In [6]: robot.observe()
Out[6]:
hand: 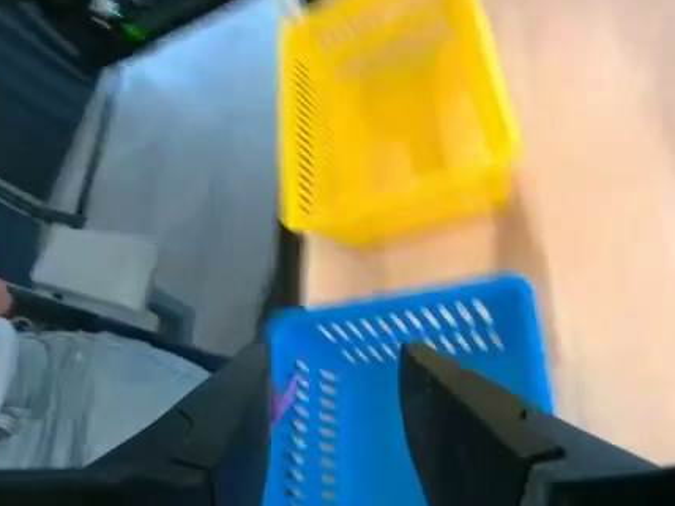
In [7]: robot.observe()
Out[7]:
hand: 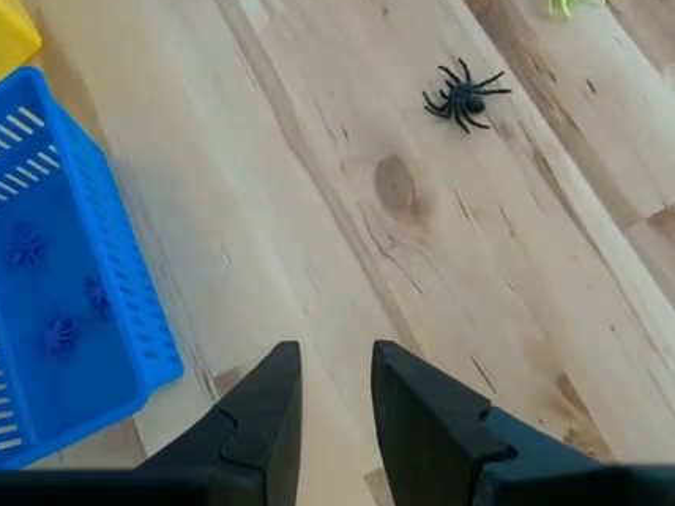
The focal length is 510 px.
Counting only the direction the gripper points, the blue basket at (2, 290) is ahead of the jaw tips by 15.2 cm.
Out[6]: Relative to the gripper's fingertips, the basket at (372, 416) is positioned 2.9 cm right, 10.0 cm down and 11.7 cm forward.
